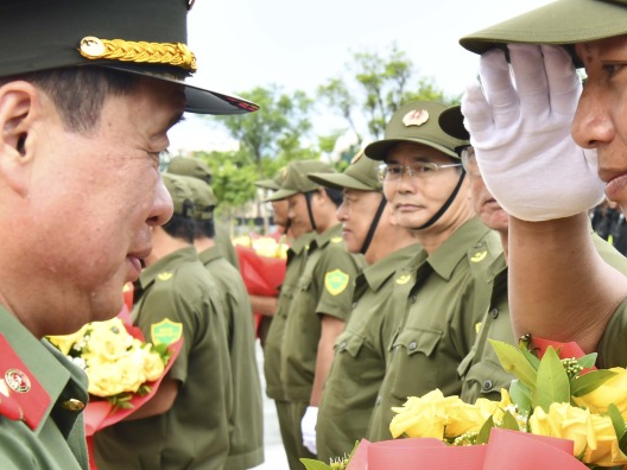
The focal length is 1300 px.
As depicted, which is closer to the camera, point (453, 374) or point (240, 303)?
point (453, 374)

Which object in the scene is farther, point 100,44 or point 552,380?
point 552,380

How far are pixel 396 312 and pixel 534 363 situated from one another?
3807mm

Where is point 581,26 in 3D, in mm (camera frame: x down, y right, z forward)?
(-284, 366, 1789)

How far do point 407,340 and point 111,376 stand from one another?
126 centimetres

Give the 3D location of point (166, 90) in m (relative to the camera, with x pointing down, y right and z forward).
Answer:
(-0.18, -0.18, 1.64)

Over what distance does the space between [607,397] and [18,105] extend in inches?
39.4

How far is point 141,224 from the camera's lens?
165 centimetres

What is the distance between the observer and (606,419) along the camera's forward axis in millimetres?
1885

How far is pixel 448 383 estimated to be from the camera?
5175mm

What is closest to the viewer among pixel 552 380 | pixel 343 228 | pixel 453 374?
pixel 552 380

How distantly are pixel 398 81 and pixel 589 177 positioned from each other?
39.7 m

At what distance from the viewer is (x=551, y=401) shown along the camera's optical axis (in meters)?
1.99

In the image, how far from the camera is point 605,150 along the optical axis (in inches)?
75.1

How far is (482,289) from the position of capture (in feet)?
16.7

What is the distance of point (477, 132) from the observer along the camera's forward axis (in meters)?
2.31

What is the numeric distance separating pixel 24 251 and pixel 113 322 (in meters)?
4.29

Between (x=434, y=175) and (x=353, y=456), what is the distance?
3878 mm

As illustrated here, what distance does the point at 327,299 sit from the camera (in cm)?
795

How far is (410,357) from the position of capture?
5.30 meters

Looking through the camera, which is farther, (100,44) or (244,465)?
(244,465)

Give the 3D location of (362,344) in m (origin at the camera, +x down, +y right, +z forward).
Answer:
(0.54, 0.24, 6.35)

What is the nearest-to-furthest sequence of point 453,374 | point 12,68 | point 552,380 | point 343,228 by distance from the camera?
point 12,68, point 552,380, point 453,374, point 343,228
